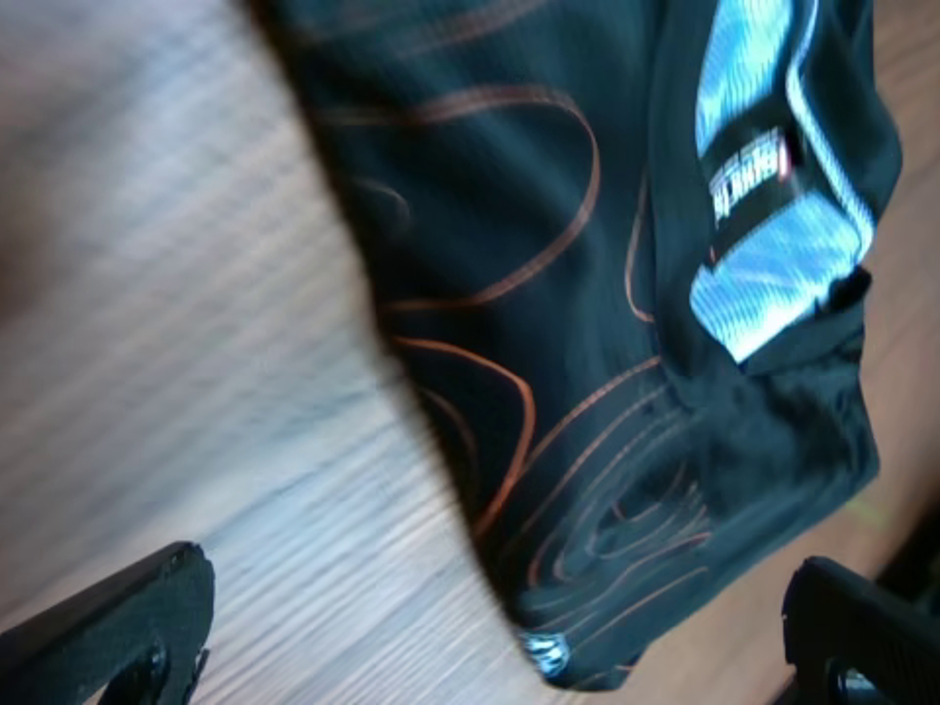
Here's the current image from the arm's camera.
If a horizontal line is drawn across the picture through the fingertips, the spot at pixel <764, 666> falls below it.
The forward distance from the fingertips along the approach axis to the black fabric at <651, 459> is 8.9 cm.
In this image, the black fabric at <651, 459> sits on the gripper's right.
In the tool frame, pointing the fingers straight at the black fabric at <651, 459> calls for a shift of 4.6 cm to the right and 4.2 cm down.
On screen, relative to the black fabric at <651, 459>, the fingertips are lower.
